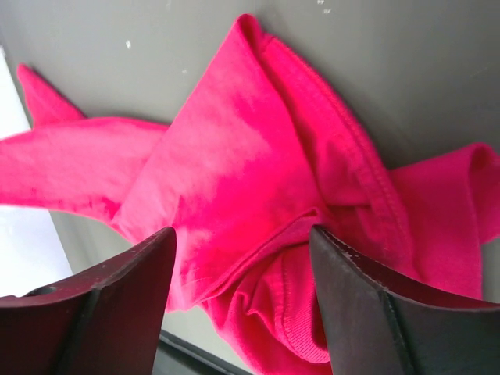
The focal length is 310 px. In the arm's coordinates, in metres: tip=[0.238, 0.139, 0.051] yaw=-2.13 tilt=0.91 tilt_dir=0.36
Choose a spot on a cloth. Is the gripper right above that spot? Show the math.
Cloth: pixel (264, 158)
Spot straight below the gripper: (269, 218)
Error right in the image ≈ -0.010 m
Error up in the image ≈ 0.029 m
Image right, in the arm's axes = (cos(yaw), sin(yaw)) = (cos(-2.13), sin(-2.13)) = (-0.531, -0.848)
Image up, in the arm's axes = (-sin(yaw), cos(yaw)) = (0.848, -0.531)
Move = error right × image right + error up × image up = -0.010 × (-0.531, -0.848) + 0.029 × (0.848, -0.531) = (0.030, -0.007) m
New position = tip + move = (0.238, 0.139) + (0.030, -0.007) = (0.268, 0.132) m
Distance to move = √(0.030² + (-0.007)²) = 0.031 m
Lined up (within 0.02 m)? 0.031 ≥ 0.02, so no
